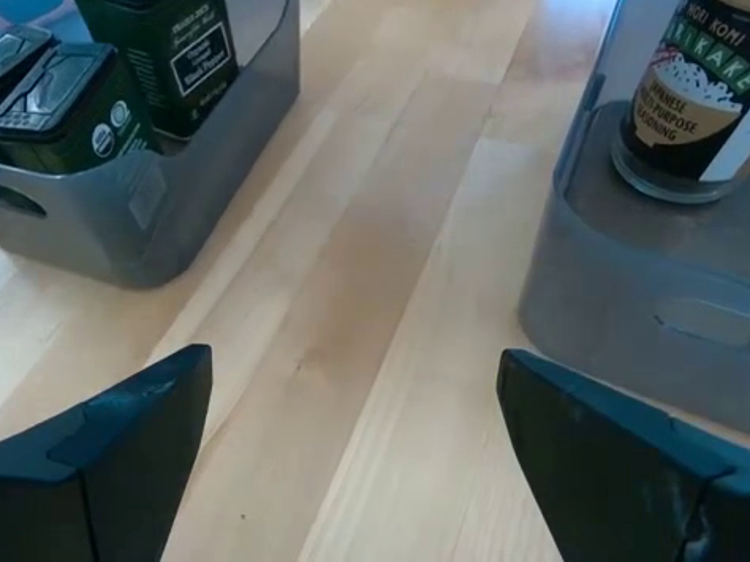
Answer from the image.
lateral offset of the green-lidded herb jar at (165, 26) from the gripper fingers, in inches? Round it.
left: 3
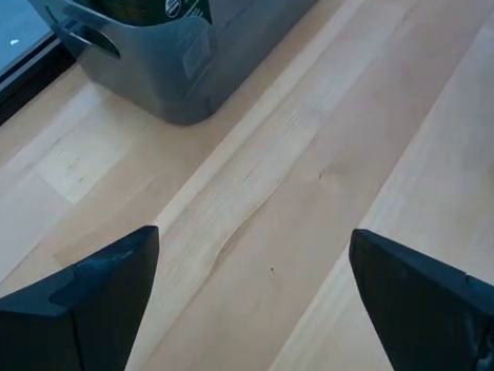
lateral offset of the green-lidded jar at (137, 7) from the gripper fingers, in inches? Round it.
left: 2
